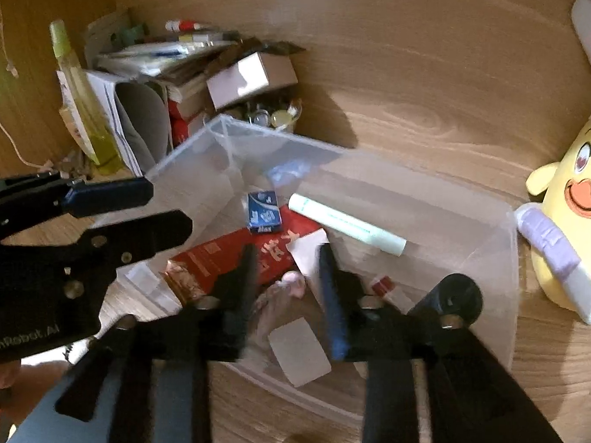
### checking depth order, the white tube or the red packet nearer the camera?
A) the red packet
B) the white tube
A

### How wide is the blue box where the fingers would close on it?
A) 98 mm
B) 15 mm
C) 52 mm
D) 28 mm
D

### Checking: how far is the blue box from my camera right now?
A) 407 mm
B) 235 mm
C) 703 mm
B

